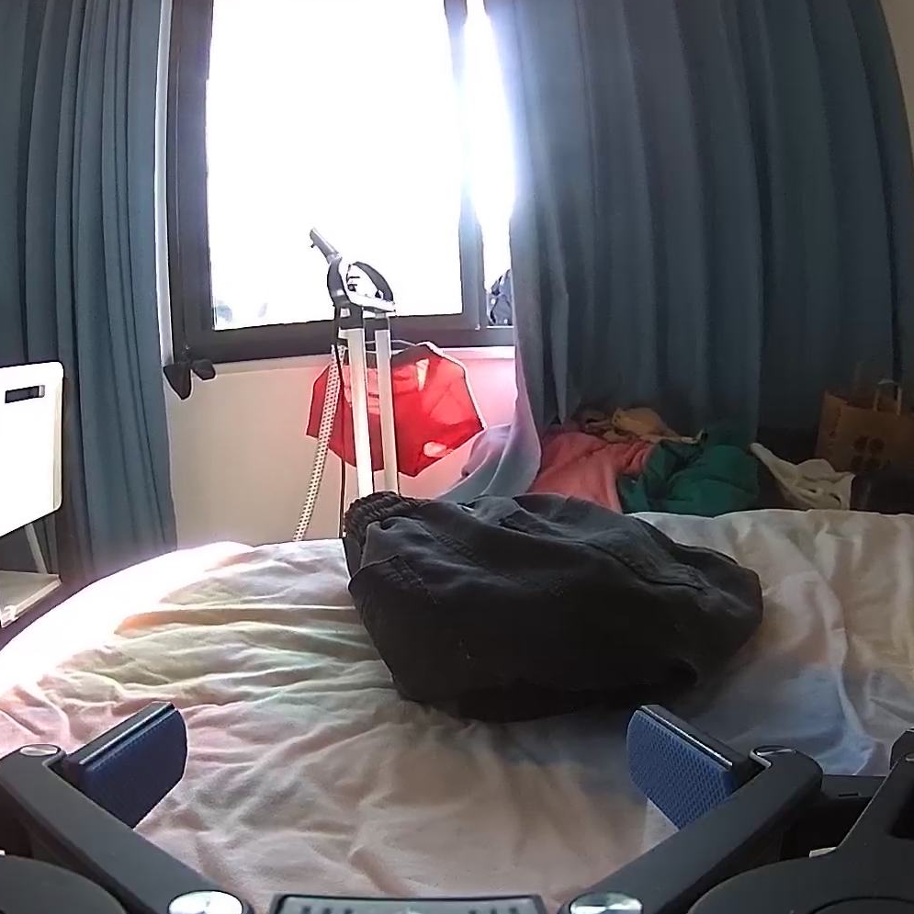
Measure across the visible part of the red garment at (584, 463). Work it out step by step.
True size: about 23.4 cm
Edges: (541, 454), (635, 475)
Size in the image = sqrt((635 - 541)^2 + (475 - 454)^2) = 96 px
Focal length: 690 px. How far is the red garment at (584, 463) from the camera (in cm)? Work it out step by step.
Distance = focal length * true size / size in the image = 690 * 23.4 / 96 = 168.2 cm
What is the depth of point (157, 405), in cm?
188.5
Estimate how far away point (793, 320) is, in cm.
170.4
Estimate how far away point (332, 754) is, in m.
0.474
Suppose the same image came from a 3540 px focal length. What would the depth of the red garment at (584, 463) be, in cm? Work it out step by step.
Distance = focal length * true size / size in the image = 3540 * 23.4 / 96 = 862.9 cm
